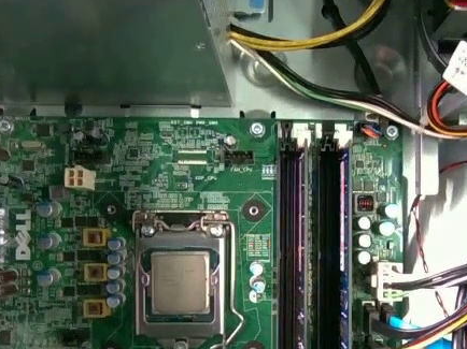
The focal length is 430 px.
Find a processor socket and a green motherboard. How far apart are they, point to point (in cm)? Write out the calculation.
Processor socket: pixel (182, 282), depth ≈ 22.0 cm
Green motherboard: pixel (107, 186), depth ≈ 22.5 cm
Difference in the image plane ≈ 6.5 cm
Depth difference = 22.5 - 22.0 = 0.5 cm
Total distance = sqrt(difference in the image plane^2 + depth difference^2) = sqrt(6.5^2 + 0.5^2) = 6.5 cm
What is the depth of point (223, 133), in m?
0.227
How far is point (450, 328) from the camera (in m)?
0.182
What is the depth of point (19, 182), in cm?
22.1
